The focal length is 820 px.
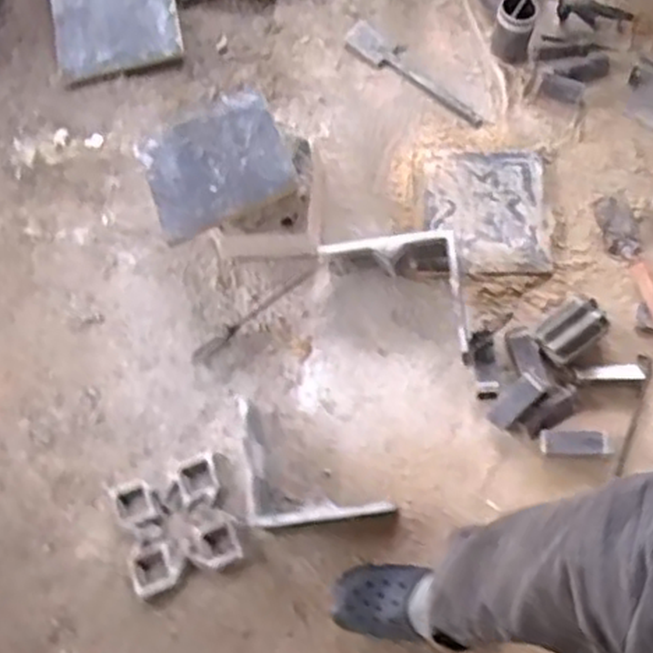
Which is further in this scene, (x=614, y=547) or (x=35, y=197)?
(x=35, y=197)

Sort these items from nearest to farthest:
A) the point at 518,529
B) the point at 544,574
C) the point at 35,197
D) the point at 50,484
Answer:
the point at 544,574 → the point at 518,529 → the point at 50,484 → the point at 35,197

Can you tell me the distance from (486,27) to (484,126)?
0.701 ft

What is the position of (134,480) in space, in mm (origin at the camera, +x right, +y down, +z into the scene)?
(-328, 267, 1429)

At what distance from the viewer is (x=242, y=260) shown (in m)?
1.543

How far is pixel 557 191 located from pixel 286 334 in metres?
0.573

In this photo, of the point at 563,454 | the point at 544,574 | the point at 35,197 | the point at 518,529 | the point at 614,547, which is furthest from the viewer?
the point at 35,197

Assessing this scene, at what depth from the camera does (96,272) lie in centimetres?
158.0

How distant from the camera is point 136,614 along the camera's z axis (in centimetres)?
137.3

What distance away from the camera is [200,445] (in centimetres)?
144.0

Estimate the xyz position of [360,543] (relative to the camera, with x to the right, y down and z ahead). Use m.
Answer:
(0.058, 0.366, 1.358)

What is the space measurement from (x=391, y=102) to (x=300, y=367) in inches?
22.01

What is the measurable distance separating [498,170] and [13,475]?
103.7cm

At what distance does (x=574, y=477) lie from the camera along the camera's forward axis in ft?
4.422

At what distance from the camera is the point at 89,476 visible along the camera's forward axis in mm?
1456

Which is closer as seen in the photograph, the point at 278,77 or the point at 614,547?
the point at 614,547

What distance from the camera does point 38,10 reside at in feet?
5.711

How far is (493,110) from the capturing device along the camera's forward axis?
158.3 cm

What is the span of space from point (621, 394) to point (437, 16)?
0.848 meters

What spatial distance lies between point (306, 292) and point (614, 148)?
0.647 metres

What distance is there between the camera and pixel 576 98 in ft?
5.088

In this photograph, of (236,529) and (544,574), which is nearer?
(544,574)

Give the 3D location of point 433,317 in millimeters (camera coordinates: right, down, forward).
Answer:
(194, -16, 1468)
